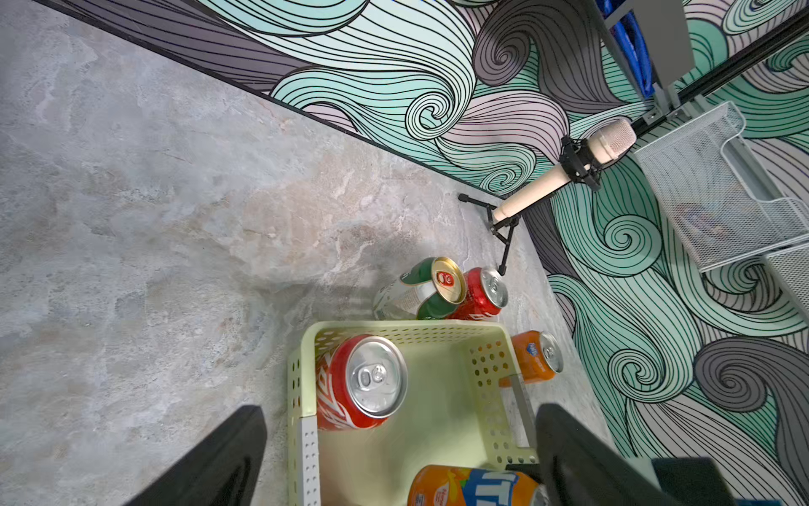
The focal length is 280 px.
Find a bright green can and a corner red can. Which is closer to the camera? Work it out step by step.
Bright green can: at (428, 292), depth ~ 30.5 cm
Corner red can: at (360, 373), depth ~ 20.6 cm
Comparison: 20.6 < 30.5
Answer: corner red can
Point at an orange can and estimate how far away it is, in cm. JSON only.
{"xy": [537, 350], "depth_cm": 38.0}
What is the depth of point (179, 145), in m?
0.309
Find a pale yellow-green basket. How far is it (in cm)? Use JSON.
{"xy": [349, 468], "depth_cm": 28.0}
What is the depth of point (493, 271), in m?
0.382
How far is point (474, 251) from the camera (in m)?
0.600
